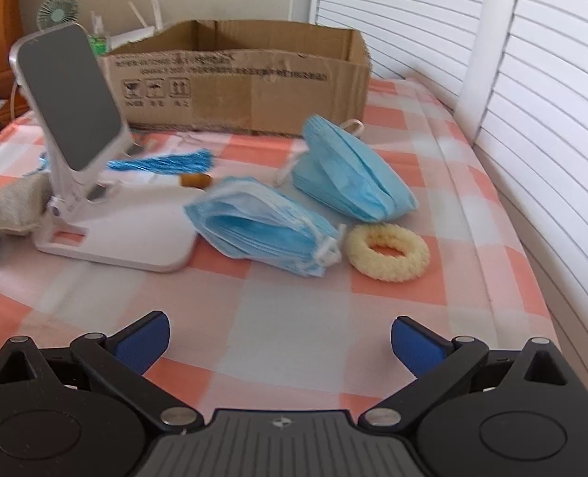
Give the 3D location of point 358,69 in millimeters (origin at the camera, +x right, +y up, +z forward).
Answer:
(53, 135, 252)

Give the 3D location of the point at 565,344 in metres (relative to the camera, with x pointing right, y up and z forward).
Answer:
(0.285, -0.111, 0.267)

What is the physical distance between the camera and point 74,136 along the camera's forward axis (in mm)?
147

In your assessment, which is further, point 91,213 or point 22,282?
point 91,213

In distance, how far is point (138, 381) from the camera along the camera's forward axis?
65 millimetres

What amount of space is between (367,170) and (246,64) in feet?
0.46

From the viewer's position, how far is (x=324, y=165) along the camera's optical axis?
8.47 inches

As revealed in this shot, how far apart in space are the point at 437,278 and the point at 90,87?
228 millimetres

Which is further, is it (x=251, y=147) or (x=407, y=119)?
(x=407, y=119)

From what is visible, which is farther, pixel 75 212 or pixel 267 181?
pixel 267 181

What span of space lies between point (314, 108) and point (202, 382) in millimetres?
231

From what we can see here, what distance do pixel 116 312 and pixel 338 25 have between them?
2.809 feet

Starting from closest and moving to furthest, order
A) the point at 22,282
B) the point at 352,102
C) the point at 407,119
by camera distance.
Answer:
the point at 22,282 → the point at 352,102 → the point at 407,119

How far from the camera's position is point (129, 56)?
0.830 ft

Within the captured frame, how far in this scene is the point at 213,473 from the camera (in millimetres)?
41

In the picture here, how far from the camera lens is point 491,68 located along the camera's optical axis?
0.32m

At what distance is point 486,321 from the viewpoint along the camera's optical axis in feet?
0.55

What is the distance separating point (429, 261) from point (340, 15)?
79.8 centimetres

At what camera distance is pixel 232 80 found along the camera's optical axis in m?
0.27

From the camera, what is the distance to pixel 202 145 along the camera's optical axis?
0.28 m

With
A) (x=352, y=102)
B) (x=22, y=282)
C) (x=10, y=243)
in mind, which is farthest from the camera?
(x=352, y=102)

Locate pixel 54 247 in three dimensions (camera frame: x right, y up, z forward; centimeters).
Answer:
(-14.7, -0.6, 17.7)

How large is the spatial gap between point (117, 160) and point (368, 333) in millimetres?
235
